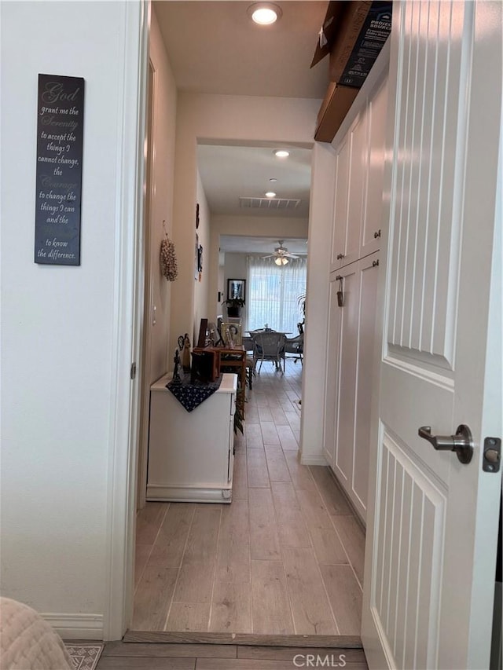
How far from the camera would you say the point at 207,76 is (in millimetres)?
2689

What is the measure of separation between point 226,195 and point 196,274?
1649 mm

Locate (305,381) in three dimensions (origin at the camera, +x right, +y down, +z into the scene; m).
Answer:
(0.40, 0.34, 3.05)

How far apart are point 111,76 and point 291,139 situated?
1.88 meters

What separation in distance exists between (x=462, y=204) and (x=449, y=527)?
62 cm

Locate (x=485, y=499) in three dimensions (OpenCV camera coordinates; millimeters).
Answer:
(391, 275, 687)

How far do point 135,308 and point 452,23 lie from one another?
110 centimetres

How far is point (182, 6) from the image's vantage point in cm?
208

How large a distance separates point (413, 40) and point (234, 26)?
1.50 meters

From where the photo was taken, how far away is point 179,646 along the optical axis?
137 cm

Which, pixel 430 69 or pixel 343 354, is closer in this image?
pixel 430 69

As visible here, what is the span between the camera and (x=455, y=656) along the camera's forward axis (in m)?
0.75

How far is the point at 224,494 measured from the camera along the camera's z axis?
2.40m

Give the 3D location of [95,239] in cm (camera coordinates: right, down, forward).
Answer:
(-51, -31, 133)

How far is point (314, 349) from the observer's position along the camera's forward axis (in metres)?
3.05

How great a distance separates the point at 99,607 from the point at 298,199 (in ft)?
16.6

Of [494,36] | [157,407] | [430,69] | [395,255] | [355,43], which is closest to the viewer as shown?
[494,36]

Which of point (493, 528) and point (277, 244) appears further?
point (277, 244)

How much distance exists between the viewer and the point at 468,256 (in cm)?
75

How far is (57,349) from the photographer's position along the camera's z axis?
4.43ft

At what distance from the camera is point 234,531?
2.11 meters

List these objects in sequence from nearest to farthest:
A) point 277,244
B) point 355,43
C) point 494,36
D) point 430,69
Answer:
point 494,36
point 430,69
point 355,43
point 277,244

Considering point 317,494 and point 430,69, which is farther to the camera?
point 317,494
